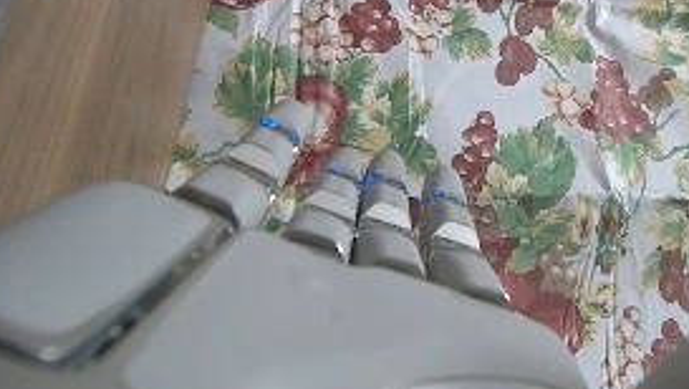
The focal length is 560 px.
[request] distance from camera to the point at x=372, y=114? Tell me briefly.
[reply] It's about 52.4 cm away.
[request] Of the two, the point at x=541, y=299 and the point at x=109, y=147, which one is farther back? Tell me briefly.
[reply] The farther one is the point at x=541, y=299.
[request] camera to the point at x=475, y=92 distance pls
Tell me briefly.
[reply] Somewhere near 52.8 cm.
[request] How far from the camera would you say the point at x=480, y=112 is? Tell me briefly.
[reply] Around 52.1 cm.
[request] Has the point at x=286, y=1 got more than 70 cm of space between it and the camera? True or false?
[reply] False
[request] How far does the camera sit from the point at x=553, y=289? Tell me briefly.
[reply] Depth: 51.4 cm.
